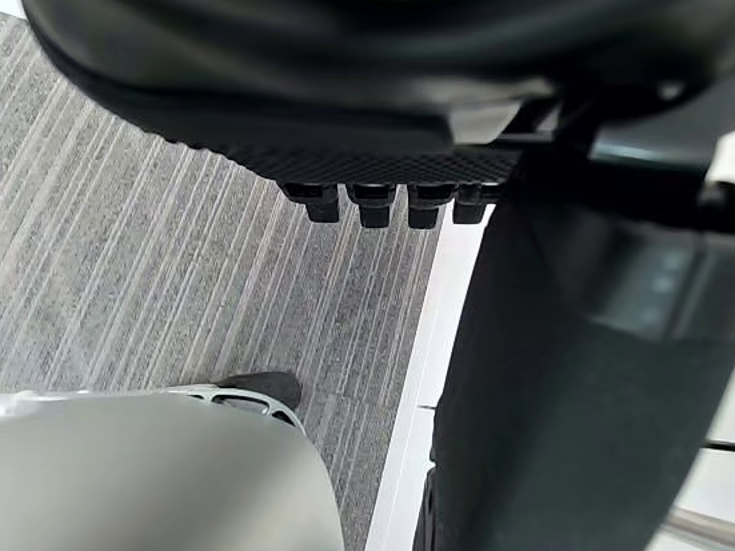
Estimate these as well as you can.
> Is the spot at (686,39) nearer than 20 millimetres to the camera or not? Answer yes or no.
No.
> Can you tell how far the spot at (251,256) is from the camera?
645 millimetres.
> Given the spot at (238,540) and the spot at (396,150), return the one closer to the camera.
The spot at (396,150).
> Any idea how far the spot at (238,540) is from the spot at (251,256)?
564 millimetres.
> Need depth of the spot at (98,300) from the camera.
600 millimetres.
